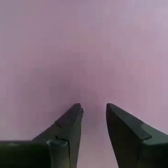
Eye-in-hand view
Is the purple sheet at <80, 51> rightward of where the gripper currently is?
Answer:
No
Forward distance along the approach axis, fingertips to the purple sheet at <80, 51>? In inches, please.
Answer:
0.7
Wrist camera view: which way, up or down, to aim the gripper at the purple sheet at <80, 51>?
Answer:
up
